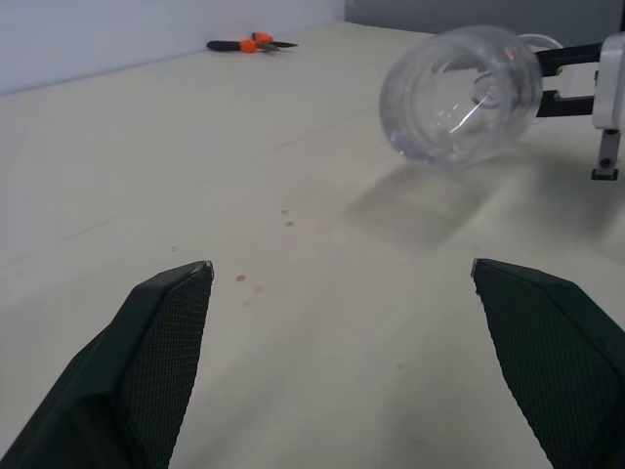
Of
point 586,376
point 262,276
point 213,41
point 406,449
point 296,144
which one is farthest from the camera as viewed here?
point 213,41

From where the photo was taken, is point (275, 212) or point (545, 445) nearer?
point (545, 445)

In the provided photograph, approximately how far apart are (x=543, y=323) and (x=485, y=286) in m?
0.025

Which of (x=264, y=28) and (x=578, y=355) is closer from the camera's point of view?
(x=578, y=355)

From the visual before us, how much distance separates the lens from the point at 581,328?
0.065m

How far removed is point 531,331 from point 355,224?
18.5cm

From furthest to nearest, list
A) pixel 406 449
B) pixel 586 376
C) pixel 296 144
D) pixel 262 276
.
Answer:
pixel 296 144, pixel 262 276, pixel 406 449, pixel 586 376

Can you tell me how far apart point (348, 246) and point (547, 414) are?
0.561ft

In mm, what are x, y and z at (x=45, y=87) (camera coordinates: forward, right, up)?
(511, -357, 201)

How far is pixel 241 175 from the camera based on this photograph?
0.313 m

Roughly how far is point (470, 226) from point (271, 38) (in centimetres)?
57.0

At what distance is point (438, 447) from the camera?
0.132 m

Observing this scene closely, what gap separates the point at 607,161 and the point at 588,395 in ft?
0.815

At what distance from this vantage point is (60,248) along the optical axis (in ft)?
0.794

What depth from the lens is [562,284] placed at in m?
0.075

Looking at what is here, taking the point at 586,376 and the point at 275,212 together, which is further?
the point at 275,212

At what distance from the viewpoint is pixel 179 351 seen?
0.254 ft

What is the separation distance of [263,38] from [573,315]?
710 millimetres

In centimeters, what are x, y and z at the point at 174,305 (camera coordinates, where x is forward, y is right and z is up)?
(7.6, -2.7, -1.4)

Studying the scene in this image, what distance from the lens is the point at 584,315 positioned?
6.7 cm

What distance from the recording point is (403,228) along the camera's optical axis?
0.841ft

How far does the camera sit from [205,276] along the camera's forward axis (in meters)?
0.098

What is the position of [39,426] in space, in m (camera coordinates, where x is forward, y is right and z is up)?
(0.055, -0.039, -0.027)
